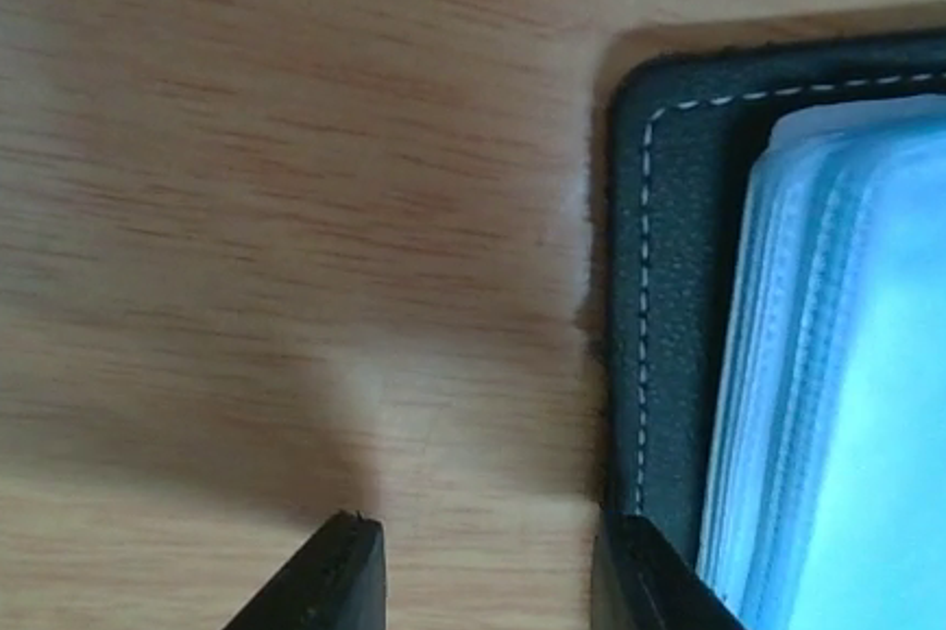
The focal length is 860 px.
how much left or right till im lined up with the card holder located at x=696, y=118 right: 1.8 cm
